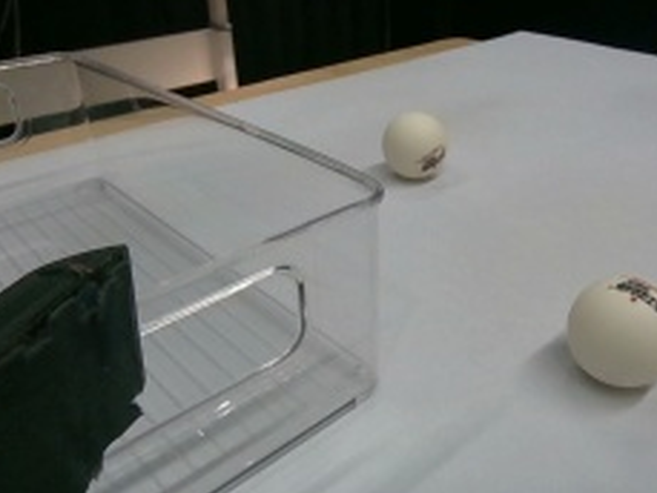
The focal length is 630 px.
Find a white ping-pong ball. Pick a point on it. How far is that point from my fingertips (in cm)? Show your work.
Where the fingertips would meet: at (440, 291), depth ≈ 11.4 cm
White ping-pong ball: at (626, 333), depth ≈ 20.8 cm
Ahead = object depth - fingertip depth = 20.8 - 11.4 = 9.4 cm
Right of the fingertips ≈ 7.0 cm
Down from the fingertips ≈ 2.1 cm
Distance = sqrt(ahead^2 + right^2 + down^2) = sqrt(9.4^2 + 7.0^2 + 2.1^2) = 11.9 cm
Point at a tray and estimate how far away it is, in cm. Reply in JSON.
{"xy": [208, 196], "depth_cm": 28.6}
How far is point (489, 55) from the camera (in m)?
0.657
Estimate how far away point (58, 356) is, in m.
0.071
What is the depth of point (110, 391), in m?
0.082
